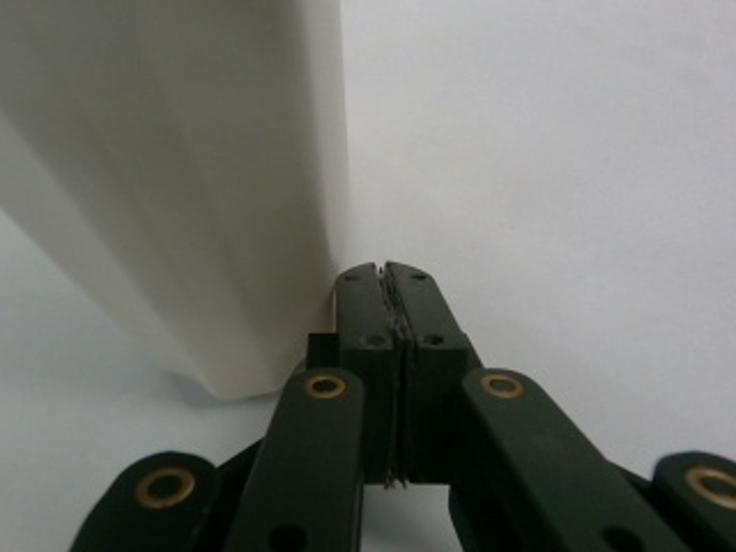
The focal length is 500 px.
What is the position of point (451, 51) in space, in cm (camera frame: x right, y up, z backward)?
(2.7, 7.3, -16.4)

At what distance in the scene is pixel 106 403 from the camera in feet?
0.356

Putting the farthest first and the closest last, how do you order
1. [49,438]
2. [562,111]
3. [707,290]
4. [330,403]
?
[562,111] → [707,290] → [49,438] → [330,403]

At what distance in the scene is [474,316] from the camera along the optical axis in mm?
120

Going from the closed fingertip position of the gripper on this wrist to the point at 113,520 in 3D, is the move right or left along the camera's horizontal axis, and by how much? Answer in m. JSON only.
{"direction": "left", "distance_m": 0.027}

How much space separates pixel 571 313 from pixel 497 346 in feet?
0.066

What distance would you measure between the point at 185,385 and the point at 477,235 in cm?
8.0

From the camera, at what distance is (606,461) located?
56 millimetres

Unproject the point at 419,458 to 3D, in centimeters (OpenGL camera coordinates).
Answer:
(0.8, -2.8, -7.7)

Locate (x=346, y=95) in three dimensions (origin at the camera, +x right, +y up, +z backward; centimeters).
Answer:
(-0.7, 5.6, -15.5)

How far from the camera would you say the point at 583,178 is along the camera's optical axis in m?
0.140

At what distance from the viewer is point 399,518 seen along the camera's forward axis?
0.295 feet

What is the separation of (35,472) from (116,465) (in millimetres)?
17

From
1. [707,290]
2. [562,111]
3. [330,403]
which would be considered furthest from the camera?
[562,111]

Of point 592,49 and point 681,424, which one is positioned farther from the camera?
point 592,49

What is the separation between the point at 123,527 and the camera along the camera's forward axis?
0.048 meters

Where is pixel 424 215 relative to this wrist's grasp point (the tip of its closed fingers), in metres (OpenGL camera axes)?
(0.013, 0.023, -0.021)

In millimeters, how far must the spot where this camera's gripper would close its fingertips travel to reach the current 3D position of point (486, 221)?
41

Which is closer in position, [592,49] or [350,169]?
[350,169]

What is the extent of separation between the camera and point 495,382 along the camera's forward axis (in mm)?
71

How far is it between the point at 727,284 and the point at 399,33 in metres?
0.121

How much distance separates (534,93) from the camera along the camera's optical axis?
0.510 feet

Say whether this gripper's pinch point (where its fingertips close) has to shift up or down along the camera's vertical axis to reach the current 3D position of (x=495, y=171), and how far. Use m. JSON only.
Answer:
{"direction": "up", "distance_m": 0.035}

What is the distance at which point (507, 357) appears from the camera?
0.116 metres

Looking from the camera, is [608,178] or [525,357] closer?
[525,357]

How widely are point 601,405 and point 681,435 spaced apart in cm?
1.7

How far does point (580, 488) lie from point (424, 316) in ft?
0.116
